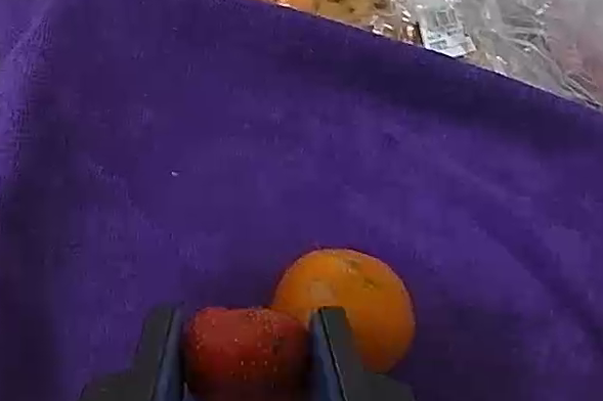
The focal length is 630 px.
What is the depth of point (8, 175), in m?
0.154
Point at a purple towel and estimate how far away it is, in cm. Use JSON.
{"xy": [166, 140], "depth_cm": 22.0}
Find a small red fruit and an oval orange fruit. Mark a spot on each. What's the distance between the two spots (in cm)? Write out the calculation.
Small red fruit: at (246, 361), depth ≈ 10.8 cm
Oval orange fruit: at (343, 278), depth ≈ 17.0 cm
Gap in the image plane ≈ 2.7 cm
Depth gap = 17.0 - 10.8 = 6.2 cm
Straight-line distance = √(gap in the image plane² + depth gap²) = √(2.7² + 6.2²) = 6.8 cm
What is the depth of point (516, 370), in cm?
20.6
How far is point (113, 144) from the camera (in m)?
0.205
